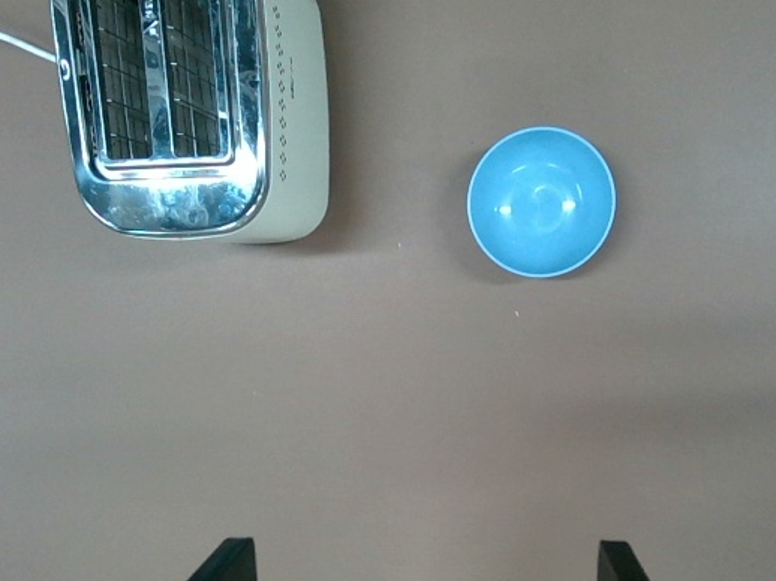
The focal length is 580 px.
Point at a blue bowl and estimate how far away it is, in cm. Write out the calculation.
Location: (543, 199)
Edge pixels: (468, 202), (616, 202)
Apparent span = 616 - 468 = 148 px
Real span ≈ 14.0 cm
Depth = focal length × real span / apparent span = 580 × 14.0 / 148 = 54.9 cm
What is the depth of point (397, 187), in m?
0.589
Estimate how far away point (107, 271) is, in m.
0.624
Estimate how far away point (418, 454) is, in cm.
63.7
